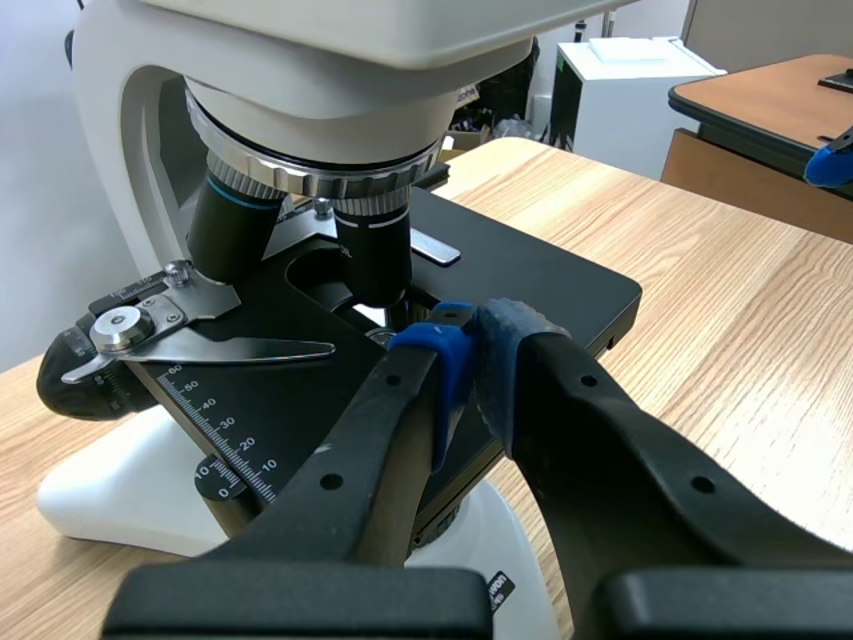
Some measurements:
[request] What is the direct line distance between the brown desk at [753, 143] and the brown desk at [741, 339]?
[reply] I get 477 millimeters.
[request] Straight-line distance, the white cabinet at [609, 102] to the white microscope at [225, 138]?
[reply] It comes to 1790 millimeters.
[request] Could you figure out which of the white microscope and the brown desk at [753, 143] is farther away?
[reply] The more distant is the brown desk.
